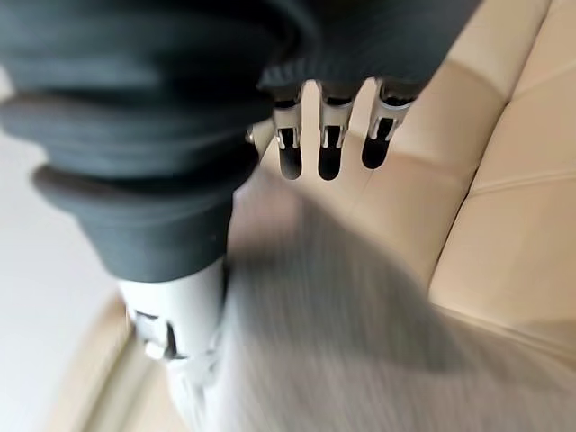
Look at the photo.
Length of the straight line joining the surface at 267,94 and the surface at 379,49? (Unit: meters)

0.028 meters.

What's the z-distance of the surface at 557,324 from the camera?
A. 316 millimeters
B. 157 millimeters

A.

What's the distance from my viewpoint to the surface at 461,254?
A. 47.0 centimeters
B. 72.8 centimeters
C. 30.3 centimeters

A.

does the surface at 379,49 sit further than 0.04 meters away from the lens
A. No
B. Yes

B.

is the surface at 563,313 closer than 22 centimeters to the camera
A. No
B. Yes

A.

